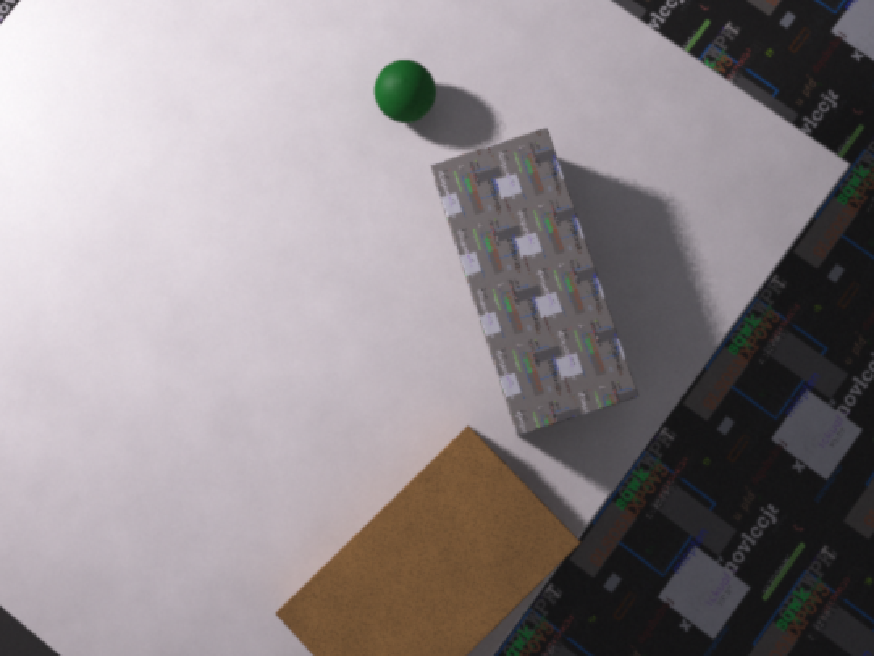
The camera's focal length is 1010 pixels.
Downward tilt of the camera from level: 83 degrees
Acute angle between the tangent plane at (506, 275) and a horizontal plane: 0 degrees
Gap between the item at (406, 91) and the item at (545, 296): 60 millimetres
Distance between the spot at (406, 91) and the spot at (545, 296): 232 millimetres
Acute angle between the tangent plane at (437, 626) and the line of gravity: 90 degrees
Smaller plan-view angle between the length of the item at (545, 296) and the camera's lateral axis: 72 degrees
